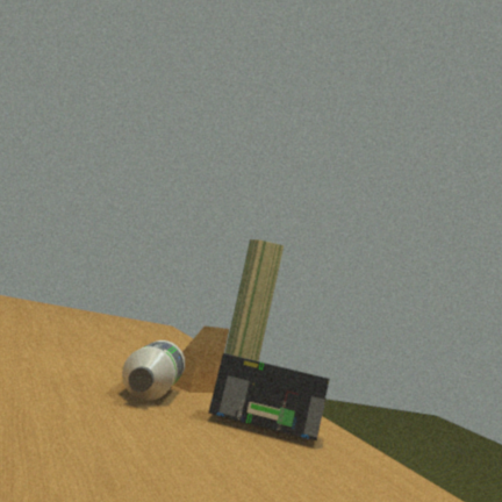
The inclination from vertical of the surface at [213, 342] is 0°.
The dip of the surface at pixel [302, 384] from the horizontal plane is 78°.
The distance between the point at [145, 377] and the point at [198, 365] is 17 cm.
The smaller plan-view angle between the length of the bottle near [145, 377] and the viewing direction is 2°.
